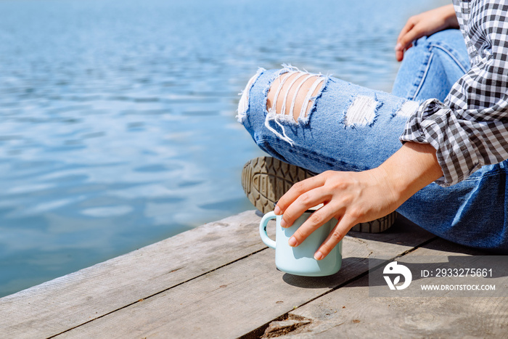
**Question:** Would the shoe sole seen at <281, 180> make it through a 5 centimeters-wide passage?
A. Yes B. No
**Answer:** B.

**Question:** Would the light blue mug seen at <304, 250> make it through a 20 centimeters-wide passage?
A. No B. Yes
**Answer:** B.

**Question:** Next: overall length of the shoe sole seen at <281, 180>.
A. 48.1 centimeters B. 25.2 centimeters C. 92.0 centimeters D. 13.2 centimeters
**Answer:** B.

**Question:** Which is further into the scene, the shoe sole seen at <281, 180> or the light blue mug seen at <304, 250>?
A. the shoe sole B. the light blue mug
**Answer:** A.

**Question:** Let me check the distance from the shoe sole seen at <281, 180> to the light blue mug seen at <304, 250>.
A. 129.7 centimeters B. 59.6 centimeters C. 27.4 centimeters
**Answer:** C.

